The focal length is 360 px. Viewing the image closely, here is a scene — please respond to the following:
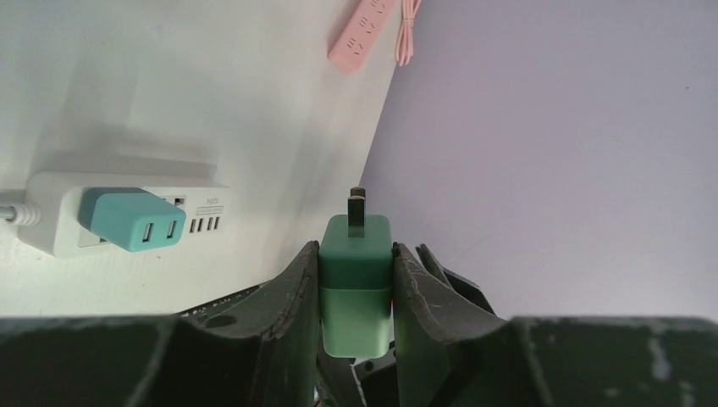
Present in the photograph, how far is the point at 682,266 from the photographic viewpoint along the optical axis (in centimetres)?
68.9

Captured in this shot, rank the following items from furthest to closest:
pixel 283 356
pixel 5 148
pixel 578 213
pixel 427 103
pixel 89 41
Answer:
pixel 427 103
pixel 578 213
pixel 89 41
pixel 5 148
pixel 283 356

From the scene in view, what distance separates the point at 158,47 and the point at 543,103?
0.73 m

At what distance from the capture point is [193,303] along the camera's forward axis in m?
0.41

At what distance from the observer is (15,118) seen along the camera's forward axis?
0.668ft

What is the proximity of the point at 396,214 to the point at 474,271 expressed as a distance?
0.699ft

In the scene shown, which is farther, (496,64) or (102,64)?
(496,64)

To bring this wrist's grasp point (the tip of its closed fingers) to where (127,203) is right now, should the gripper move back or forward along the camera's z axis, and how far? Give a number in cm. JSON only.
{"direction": "forward", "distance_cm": 6.9}

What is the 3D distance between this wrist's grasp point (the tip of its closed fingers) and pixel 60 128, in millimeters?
212

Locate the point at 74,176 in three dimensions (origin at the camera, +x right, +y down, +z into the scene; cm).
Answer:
(-18.1, -1.8, 22.8)

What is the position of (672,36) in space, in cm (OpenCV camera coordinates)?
(59.5, -32.0, 68.9)

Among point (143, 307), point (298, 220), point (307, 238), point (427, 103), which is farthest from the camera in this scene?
point (427, 103)

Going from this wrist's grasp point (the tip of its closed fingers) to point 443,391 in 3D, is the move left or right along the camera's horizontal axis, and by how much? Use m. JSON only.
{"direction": "right", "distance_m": 0.016}

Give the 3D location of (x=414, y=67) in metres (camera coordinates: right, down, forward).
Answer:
(0.123, -0.315, 0.832)

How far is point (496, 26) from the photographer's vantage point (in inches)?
30.83

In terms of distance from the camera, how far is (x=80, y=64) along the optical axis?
0.23 m

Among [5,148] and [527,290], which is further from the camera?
[527,290]

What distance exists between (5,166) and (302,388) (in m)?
0.23

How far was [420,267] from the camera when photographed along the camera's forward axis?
0.11 metres

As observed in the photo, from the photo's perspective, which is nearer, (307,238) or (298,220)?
(298,220)

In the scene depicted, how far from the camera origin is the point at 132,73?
10.14 inches

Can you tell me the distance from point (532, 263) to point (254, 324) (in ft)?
2.62

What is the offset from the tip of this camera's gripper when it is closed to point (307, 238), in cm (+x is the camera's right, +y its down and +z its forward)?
(-9.3, 4.3, 50.1)

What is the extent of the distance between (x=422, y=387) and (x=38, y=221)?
24.9 centimetres

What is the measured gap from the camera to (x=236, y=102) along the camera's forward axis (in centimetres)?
36.7

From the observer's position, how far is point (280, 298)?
0.291 ft

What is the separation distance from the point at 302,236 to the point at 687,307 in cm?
74.1
